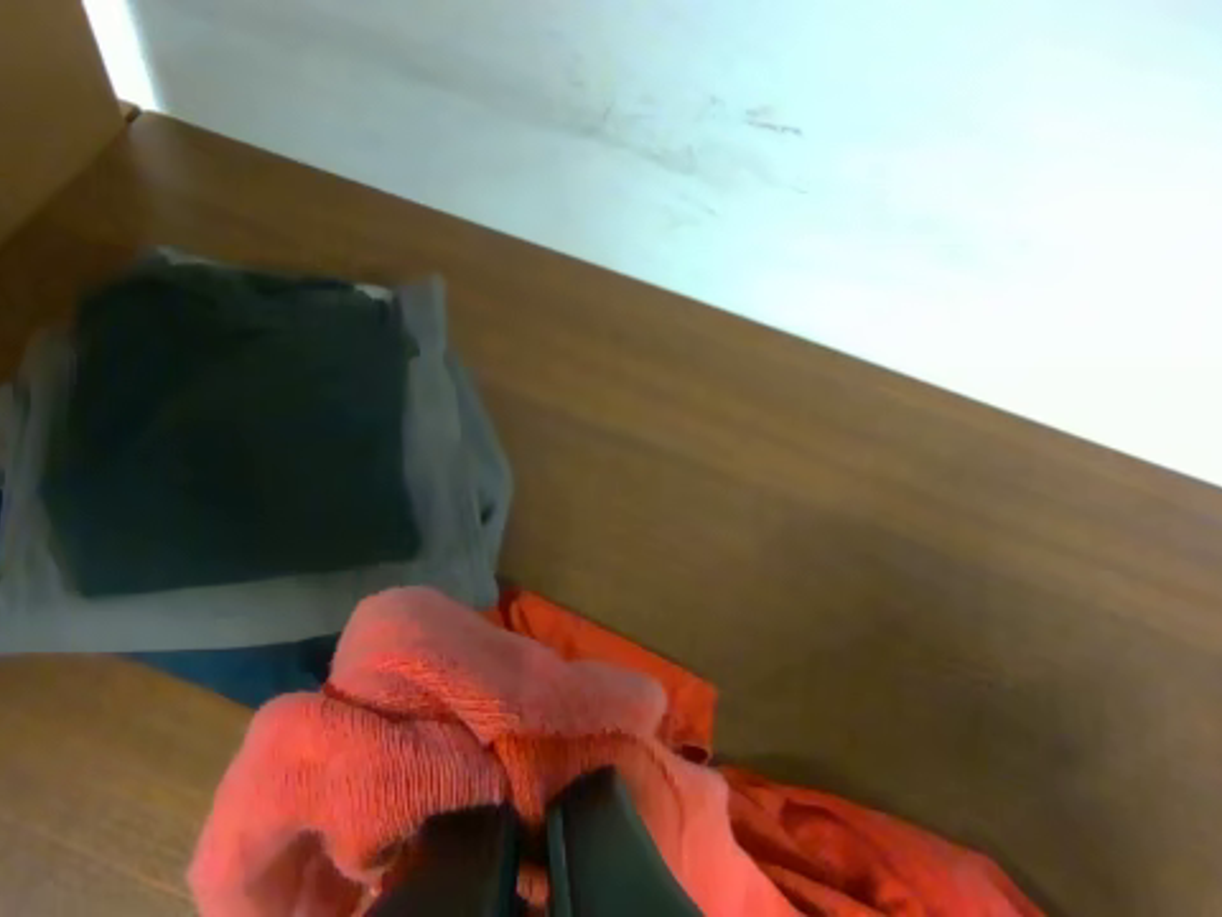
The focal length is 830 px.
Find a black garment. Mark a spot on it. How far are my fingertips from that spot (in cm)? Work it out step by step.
Where the fingertips would meet: pixel (533, 753), depth ≈ 9.5 cm
Black garment: pixel (225, 462), depth ≈ 43.9 cm
Forward = object depth - fingertip depth = 43.9 - 9.5 = 34.4 cm
Right of the fingertips ≈ -16.7 cm
Down from the fingertips ≈ -3.3 cm
Straight-line distance = √(forward² + right² + down²) = √(34.4² + (-16.7)² + (-3.3)²) = 38.4 cm
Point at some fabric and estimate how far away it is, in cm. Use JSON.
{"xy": [854, 864], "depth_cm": 42.9}
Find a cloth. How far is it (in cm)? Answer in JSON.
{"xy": [456, 722], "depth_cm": 8.8}
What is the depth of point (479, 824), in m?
0.067
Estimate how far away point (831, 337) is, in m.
0.663
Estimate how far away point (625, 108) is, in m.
0.568
